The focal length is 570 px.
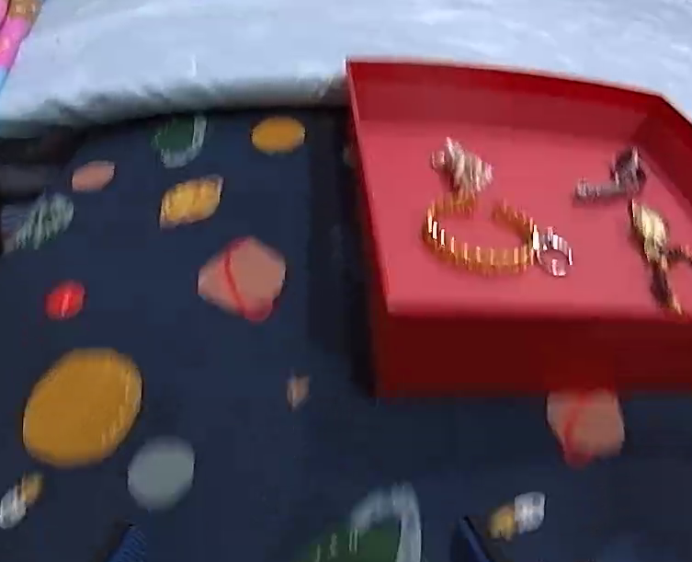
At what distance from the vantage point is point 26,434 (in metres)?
0.191

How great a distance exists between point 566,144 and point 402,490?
0.296 m

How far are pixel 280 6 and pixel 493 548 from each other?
51.2cm

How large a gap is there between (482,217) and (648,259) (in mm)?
97

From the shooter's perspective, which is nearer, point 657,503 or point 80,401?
point 657,503

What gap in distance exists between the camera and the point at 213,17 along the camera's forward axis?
468 millimetres

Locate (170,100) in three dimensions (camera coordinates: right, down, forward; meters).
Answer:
(-0.118, -0.129, 0.367)

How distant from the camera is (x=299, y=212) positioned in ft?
0.991

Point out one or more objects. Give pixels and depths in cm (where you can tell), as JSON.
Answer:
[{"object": "gold watch", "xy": [649, 231], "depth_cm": 29.0}, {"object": "pale blue quilt", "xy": [341, 19], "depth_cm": 46.5}, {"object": "dark bead bracelet", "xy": [661, 281]}, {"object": "silver watch", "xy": [619, 182], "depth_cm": 33.1}, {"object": "gold bangle", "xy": [479, 240]}, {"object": "planet-print blanket", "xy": [201, 424], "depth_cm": 19.9}]

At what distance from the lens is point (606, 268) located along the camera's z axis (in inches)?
10.94

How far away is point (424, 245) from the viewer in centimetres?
28.0

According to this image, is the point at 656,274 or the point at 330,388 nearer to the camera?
the point at 330,388

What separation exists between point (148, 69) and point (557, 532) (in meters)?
0.380

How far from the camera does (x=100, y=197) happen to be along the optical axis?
1.055ft

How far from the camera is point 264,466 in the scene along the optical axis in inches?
7.35

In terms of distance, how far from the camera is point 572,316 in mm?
180

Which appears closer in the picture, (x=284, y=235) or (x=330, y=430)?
(x=330, y=430)

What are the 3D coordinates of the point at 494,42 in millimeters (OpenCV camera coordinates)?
(129, -207, 446)
